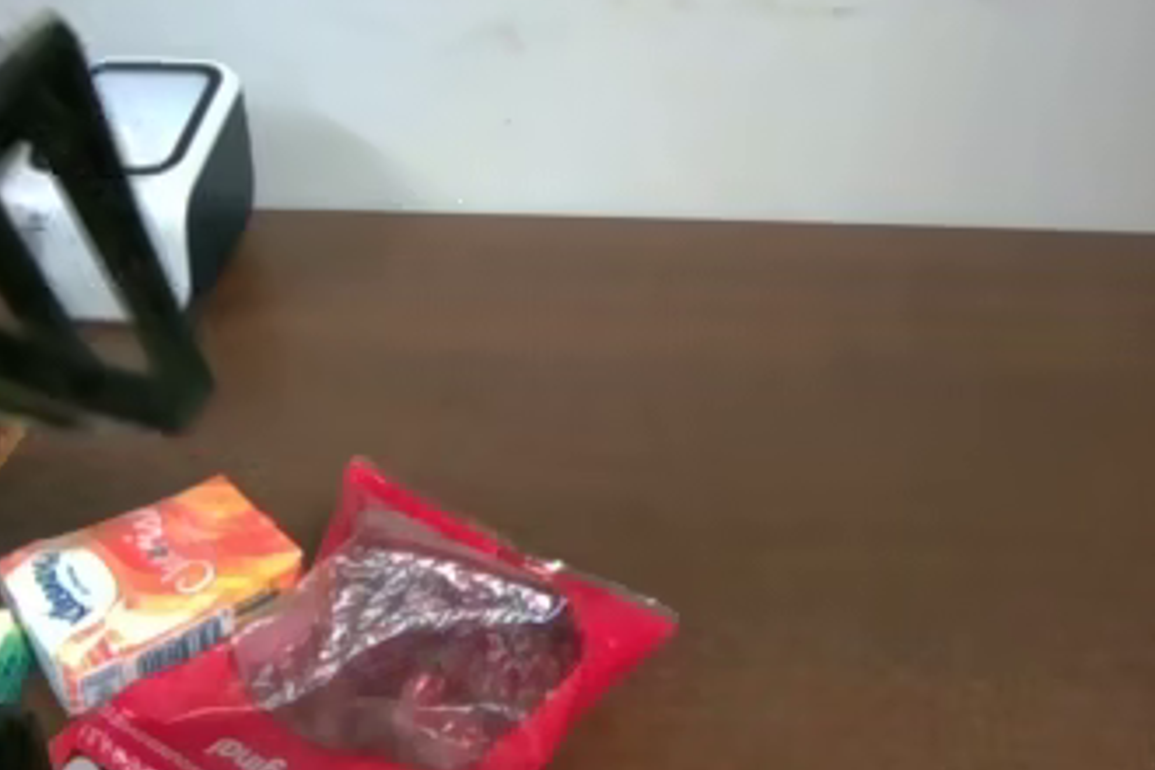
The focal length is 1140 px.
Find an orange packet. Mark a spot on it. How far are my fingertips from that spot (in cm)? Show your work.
Where the fingertips would meet: pixel (596, 769), depth ≈ 9.5 cm
Orange packet: pixel (131, 589), depth ≈ 32.1 cm
Ahead = object depth - fingertip depth = 32.1 - 9.5 = 22.6 cm
Right of the fingertips ≈ -13.2 cm
Down from the fingertips ≈ 3.2 cm
Total distance = sqrt(ahead^2 + right^2 + down^2) = sqrt(22.6^2 + (-13.2)^2 + 3.2^2) = 26.4 cm
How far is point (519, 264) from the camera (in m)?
0.578
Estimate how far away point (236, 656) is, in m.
0.289
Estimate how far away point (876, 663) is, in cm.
33.9
